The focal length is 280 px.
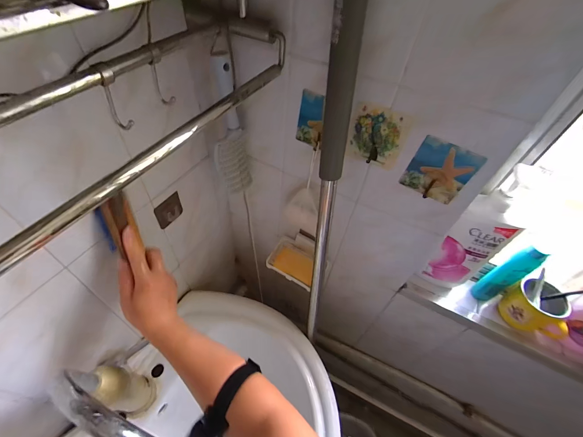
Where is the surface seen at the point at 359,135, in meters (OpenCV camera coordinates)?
(0.099, -0.120, 0.416)

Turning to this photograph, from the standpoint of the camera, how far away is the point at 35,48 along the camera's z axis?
259 millimetres

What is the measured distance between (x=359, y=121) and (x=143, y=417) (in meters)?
0.68

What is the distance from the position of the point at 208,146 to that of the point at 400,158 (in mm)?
339

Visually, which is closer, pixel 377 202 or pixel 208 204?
pixel 377 202

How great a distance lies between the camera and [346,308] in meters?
0.79

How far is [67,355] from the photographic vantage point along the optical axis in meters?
0.43

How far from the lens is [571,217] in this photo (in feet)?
2.32

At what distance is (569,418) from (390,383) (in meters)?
0.46

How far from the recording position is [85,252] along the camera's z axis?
388 mm

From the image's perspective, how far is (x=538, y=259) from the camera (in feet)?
1.58

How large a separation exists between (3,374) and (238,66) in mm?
534

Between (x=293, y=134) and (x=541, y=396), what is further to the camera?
(x=541, y=396)

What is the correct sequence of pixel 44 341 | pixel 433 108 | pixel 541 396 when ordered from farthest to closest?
1. pixel 541 396
2. pixel 44 341
3. pixel 433 108

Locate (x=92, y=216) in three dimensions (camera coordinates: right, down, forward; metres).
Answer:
(-0.275, -0.003, 0.379)

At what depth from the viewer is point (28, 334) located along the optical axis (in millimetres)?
358

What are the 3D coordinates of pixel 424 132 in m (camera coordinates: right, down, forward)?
(0.171, -0.110, 0.367)

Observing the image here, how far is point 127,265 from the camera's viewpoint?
0.39m

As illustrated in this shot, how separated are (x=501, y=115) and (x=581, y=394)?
64.8cm

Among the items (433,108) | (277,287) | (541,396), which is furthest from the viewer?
(277,287)

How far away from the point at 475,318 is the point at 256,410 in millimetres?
492

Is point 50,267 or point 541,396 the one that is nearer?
point 50,267

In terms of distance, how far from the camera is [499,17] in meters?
0.27
